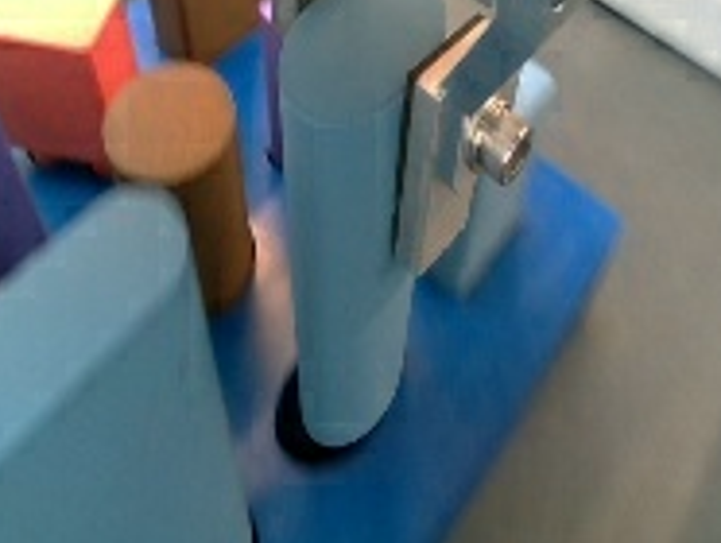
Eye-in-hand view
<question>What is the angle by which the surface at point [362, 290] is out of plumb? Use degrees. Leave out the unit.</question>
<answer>1</answer>
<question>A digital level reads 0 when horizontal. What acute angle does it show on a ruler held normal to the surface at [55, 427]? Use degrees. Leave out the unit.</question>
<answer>0</answer>
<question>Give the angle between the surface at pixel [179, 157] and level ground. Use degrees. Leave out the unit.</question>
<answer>1</answer>
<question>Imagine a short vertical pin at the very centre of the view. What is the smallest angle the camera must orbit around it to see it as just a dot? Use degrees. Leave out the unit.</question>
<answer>39</answer>
